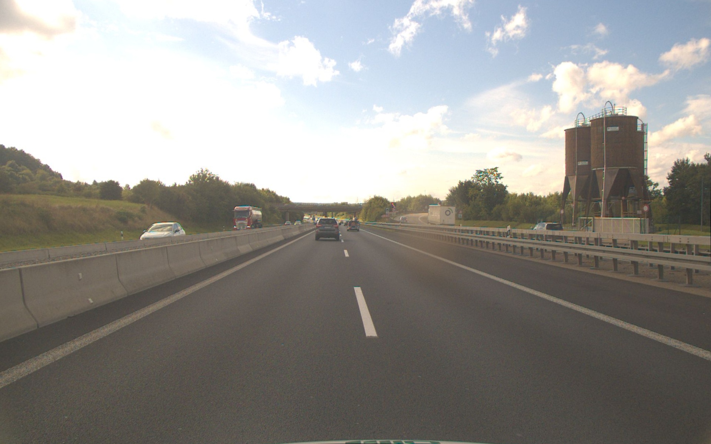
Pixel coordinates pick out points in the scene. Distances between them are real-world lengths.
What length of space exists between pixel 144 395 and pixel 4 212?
48556mm

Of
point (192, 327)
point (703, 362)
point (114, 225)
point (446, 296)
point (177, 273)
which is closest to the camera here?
point (703, 362)

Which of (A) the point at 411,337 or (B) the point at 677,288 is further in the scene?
(B) the point at 677,288

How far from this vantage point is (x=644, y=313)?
32.8 feet

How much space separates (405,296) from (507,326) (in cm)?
360

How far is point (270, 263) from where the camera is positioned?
69.4 ft

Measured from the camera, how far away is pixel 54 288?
29.4 feet

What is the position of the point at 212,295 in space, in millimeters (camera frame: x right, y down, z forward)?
(-3009, 1477, 12053)

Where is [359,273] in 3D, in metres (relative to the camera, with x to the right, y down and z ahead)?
(-0.07, 1.51, 17.02)

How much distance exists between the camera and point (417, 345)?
737cm

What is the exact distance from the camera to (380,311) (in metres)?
10.0

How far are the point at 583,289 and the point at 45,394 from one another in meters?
11.4

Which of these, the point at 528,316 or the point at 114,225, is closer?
the point at 528,316

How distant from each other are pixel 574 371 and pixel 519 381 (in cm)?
79

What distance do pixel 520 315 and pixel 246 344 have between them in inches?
184

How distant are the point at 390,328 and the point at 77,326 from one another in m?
4.44

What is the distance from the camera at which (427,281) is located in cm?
1522

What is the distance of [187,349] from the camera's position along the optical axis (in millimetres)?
7072

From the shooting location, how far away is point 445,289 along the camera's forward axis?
13.5m

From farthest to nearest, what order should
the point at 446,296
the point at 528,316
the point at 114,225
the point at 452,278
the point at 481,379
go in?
the point at 114,225, the point at 452,278, the point at 446,296, the point at 528,316, the point at 481,379

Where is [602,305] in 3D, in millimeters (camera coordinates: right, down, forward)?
(4443, 1523, 11032)

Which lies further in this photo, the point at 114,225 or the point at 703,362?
the point at 114,225

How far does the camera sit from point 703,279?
16.1m
